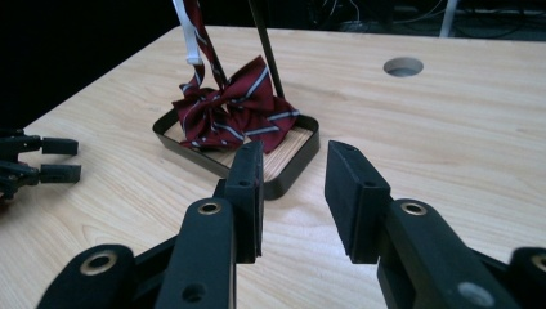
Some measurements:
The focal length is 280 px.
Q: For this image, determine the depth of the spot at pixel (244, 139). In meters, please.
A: Estimated at 0.326 meters.
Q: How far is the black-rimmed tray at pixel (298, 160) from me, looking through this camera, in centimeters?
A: 27.1 centimeters or so.
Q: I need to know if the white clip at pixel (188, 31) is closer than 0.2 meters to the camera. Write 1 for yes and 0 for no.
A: 0
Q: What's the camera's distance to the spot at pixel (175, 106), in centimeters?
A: It's 33.5 centimeters away.
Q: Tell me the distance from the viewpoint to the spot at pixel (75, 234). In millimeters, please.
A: That's 298 millimeters.
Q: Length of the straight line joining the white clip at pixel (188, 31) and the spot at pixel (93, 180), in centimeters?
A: Close to 22.9 centimeters.
